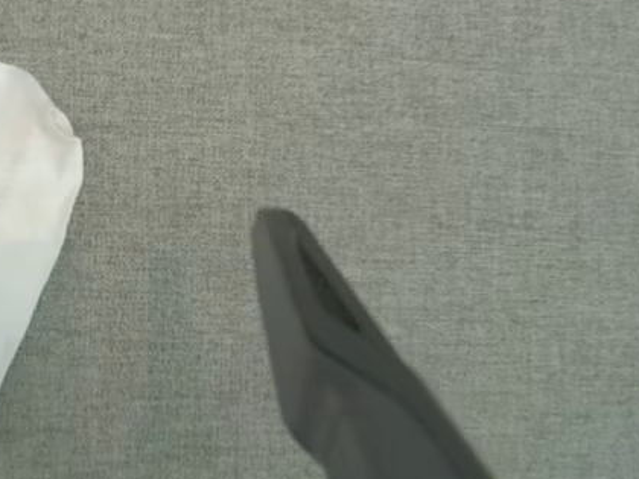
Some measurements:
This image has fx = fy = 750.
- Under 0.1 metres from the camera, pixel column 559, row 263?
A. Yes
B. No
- B
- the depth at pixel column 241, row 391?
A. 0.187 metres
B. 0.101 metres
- A
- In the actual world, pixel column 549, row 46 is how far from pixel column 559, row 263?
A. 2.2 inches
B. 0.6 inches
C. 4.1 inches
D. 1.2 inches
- A
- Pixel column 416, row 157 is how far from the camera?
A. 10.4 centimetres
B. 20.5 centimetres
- B
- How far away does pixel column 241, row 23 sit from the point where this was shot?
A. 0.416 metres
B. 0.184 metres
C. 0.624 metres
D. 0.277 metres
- B
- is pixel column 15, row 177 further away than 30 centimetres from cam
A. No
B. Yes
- A
